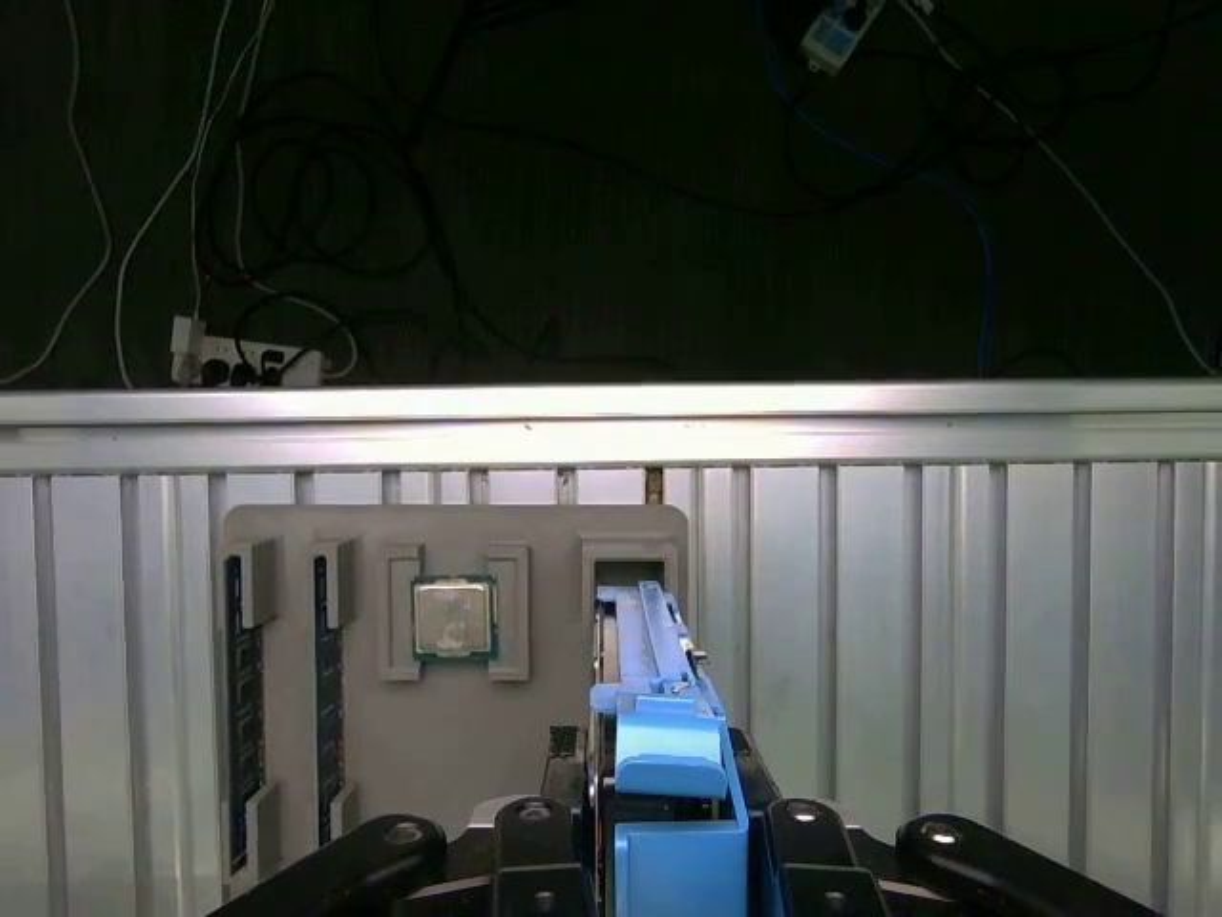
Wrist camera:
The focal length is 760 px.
From the image, the width of the processor chip is estimated at 3.5 cm.
A string stretched from the processor chip @ (455, 619) to the ribbed metal table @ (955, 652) would measure 23.1 cm.
Looking through the camera, the processor chip is about 32.5 cm away.
